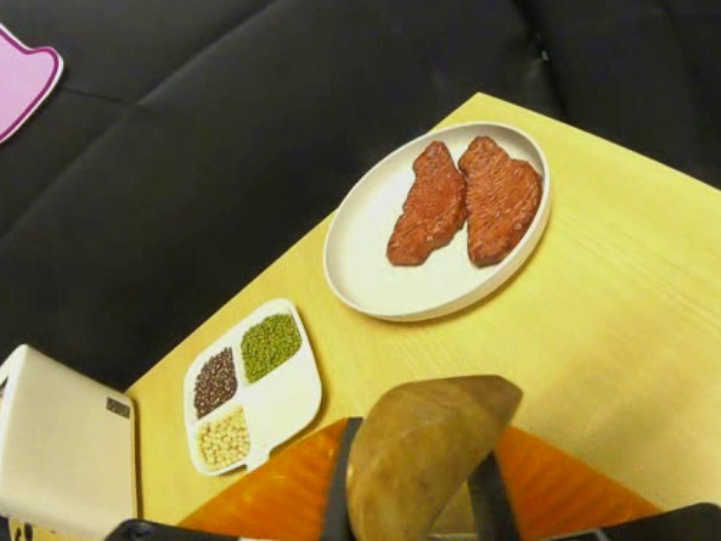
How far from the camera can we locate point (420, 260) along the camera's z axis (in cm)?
36.7

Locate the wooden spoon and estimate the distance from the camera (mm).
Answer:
(425,452), 90 mm

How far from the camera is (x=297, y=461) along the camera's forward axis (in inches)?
4.69

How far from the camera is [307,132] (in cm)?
59.3

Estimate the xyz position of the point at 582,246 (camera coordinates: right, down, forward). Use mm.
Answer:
(155, -17, 295)

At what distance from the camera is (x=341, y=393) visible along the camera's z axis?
1.127 ft

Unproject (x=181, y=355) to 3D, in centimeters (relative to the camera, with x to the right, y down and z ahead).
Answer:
(-21.4, 11.8, 51.3)

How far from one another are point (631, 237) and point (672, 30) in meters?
0.483

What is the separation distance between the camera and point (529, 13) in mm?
625

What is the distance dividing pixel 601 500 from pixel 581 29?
2.499ft

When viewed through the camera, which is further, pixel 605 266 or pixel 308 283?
pixel 308 283

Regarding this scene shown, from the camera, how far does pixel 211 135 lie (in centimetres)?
54.2

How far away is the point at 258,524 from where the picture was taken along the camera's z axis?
0.283 ft

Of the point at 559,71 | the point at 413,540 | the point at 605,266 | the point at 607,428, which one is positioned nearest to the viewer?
the point at 413,540

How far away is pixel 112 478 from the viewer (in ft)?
1.251

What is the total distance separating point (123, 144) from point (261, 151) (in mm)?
184

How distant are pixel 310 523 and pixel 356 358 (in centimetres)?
27.1

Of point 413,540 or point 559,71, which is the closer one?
point 413,540
